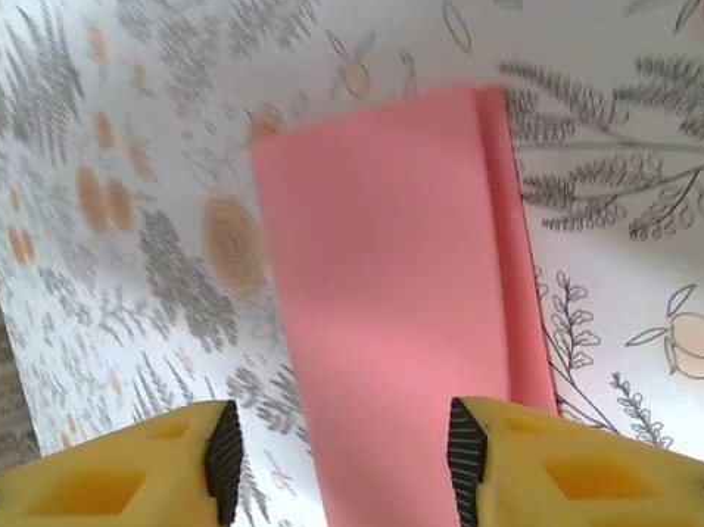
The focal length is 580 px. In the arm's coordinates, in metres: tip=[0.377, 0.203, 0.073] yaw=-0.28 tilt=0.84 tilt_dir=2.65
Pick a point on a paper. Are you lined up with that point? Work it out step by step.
Paper: at (393, 265)
Where the gripper would land, going straight down: (535, 308)
Error right in the picture ≈ -0.041 m
Error up in the picture ≈ 0.000 m
Picture right, in the arm's axes = (cos(yaw), sin(yaw)) = (cos(-0.28), sin(-0.28)) = (0.961, -0.276)
Picture up, in the arm's axes = (-sin(yaw), cos(yaw)) = (0.276, 0.961)
Move = error right · picture right + error up · picture up = -0.041 · (0.961, -0.276) + 0.000 · (0.276, 0.961) = (-0.039, 0.011) m
Goal = tip + move = (0.377, 0.203) + (-0.039, 0.011) = (0.338, 0.214) m
Distance to move = √((-0.039)² + 0.011²) = 0.041 m
Lined up (within 0.02 m)? 0.041 ≥ 0.02, so no
